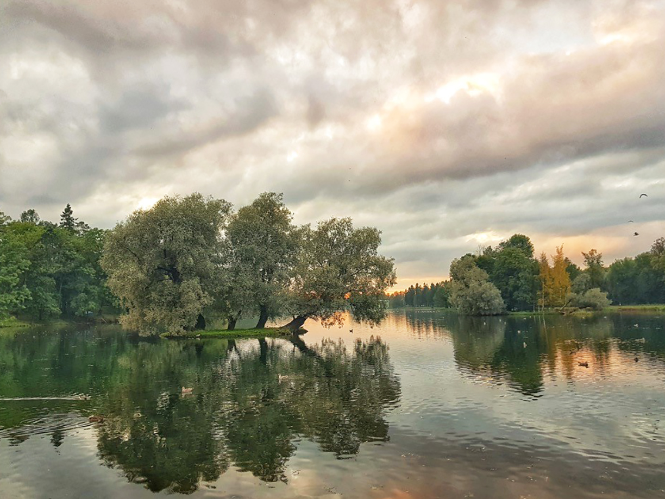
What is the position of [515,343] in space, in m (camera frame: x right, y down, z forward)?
(23.48, 12.14, 60.32)

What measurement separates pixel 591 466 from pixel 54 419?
26.4 m

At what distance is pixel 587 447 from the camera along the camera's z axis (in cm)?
1993

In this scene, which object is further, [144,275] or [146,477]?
[144,275]

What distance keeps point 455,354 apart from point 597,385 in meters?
19.7

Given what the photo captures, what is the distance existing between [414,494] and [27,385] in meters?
33.1

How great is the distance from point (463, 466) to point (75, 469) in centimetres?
1514

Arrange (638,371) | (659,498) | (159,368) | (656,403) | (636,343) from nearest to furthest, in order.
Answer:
(659,498)
(656,403)
(638,371)
(159,368)
(636,343)

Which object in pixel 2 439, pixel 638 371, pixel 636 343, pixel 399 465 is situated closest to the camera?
pixel 399 465

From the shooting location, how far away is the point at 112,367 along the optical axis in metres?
45.7

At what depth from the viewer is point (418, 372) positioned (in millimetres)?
40233

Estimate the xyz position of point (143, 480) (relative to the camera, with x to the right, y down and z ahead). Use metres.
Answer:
(-7.05, 8.61, 17.32)

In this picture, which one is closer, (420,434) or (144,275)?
(420,434)

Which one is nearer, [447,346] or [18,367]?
[18,367]

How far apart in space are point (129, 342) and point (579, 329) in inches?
2868

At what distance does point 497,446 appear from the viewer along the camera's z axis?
20194 millimetres

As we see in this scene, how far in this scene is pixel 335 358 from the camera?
51267 mm

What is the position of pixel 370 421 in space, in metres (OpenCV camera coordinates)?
(1.97, 9.03, 24.55)

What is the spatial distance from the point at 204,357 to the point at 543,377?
35940 mm

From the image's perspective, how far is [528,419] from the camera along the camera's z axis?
79.9 ft

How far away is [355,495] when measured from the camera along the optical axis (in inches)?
618

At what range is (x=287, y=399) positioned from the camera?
99.2ft

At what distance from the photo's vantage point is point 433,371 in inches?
1599
